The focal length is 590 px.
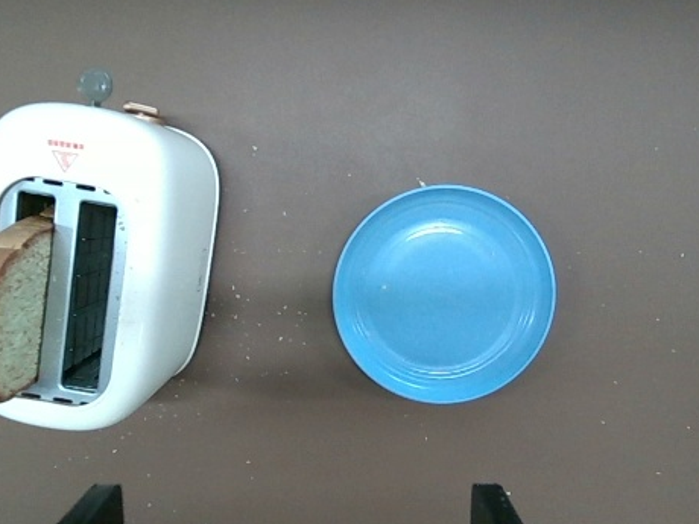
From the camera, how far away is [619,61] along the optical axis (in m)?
0.532

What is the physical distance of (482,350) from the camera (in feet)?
1.796

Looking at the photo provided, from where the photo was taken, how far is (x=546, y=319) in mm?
528

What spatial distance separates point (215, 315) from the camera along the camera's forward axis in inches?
21.65

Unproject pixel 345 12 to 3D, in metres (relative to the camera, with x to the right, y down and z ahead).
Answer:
(-0.004, -0.220, 0.522)

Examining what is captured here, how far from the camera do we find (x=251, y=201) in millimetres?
539

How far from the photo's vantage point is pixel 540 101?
0.534 metres

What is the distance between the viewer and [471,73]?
1.740ft

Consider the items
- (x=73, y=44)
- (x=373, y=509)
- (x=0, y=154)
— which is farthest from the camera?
(x=373, y=509)

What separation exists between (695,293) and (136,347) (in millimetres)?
497

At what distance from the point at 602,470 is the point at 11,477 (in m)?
0.580

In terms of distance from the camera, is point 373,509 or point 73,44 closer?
point 73,44

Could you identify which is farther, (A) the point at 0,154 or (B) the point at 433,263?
(B) the point at 433,263

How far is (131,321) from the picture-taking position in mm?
385

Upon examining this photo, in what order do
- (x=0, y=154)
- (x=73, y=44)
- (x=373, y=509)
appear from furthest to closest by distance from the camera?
(x=373, y=509) > (x=73, y=44) > (x=0, y=154)

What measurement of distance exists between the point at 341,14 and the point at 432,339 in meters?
0.304

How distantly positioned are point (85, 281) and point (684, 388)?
540mm

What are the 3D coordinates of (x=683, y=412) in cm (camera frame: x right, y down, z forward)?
(32.1, 14.5, 56.8)

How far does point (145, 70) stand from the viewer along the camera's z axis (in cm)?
52.4

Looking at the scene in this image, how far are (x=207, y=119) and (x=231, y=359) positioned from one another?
22.3cm

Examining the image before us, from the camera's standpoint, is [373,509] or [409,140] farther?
[373,509]

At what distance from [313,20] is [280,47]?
0.038m

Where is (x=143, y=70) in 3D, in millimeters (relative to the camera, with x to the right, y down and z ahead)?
(-185, -171, 524)
